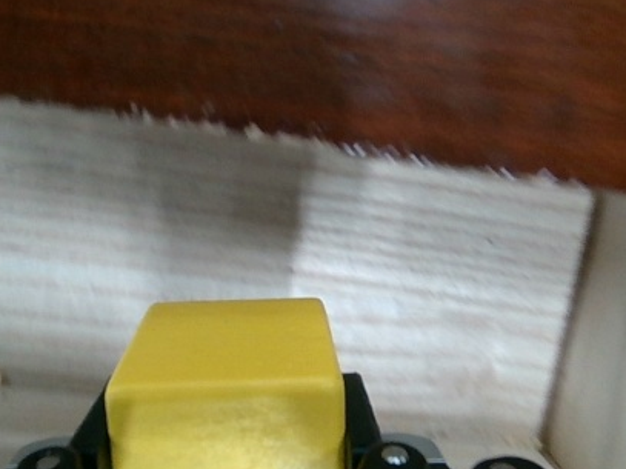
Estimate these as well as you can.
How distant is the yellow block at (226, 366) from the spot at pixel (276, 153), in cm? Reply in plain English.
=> Straight-line distance, the spot at pixel (276, 153) to the yellow block at (226, 366): 10.8 cm.
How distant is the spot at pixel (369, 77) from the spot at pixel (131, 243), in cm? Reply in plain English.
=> Straight-line distance, the spot at pixel (131, 243) to the spot at pixel (369, 77): 12.9 cm.
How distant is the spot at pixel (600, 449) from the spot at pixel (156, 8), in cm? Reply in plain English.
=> Straight-line distance, the spot at pixel (156, 8) to the spot at pixel (600, 449): 21.6 cm.
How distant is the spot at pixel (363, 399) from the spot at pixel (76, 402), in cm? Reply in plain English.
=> Straight-line distance, the spot at pixel (76, 402) to the spot at pixel (363, 399): 14.4 cm.
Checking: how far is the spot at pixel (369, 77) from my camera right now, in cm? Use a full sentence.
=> Along the camera's viewing axis, the spot at pixel (369, 77) is 14.6 cm out.
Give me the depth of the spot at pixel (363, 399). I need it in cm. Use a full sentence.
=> The depth of the spot at pixel (363, 399) is 14.6 cm.
